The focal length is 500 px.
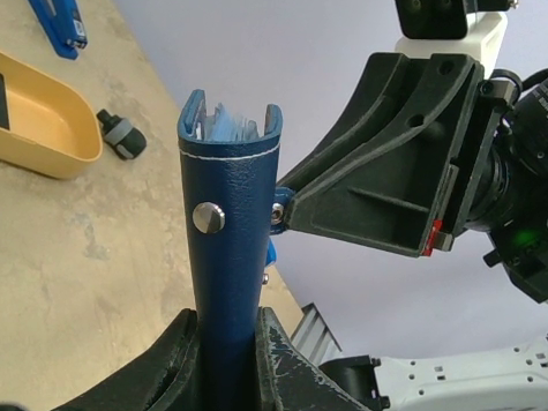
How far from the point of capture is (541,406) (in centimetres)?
49.4

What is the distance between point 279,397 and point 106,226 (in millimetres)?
493

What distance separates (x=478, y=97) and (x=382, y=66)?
0.05m

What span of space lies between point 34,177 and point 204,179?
0.45 m

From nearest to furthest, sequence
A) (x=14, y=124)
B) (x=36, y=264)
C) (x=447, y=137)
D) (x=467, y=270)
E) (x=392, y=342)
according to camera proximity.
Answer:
1. (x=447, y=137)
2. (x=36, y=264)
3. (x=14, y=124)
4. (x=467, y=270)
5. (x=392, y=342)

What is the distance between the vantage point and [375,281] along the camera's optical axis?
0.81 meters

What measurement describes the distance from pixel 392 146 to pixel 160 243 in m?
0.42

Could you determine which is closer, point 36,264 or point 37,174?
point 36,264

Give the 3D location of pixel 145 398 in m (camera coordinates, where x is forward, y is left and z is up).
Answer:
(0.077, 0.021, -0.031)

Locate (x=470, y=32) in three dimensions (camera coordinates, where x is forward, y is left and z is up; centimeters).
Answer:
(26.8, -10.3, 9.0)

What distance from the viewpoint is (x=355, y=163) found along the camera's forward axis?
22.4 cm

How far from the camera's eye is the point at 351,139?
0.25 m

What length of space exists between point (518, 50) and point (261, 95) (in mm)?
378

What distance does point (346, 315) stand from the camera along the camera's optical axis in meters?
0.85

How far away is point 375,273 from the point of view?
0.81 meters

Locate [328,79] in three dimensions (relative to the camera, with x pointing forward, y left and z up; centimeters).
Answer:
(77.5, -8.2, 19.2)

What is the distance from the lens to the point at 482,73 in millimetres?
251

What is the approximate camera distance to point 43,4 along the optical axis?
0.62 meters

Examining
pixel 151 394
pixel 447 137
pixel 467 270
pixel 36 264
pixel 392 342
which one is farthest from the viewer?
pixel 392 342

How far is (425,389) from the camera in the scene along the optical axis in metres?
0.51

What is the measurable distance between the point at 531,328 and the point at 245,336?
31.26 inches

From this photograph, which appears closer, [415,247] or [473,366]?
[415,247]

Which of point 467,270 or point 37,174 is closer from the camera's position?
point 37,174
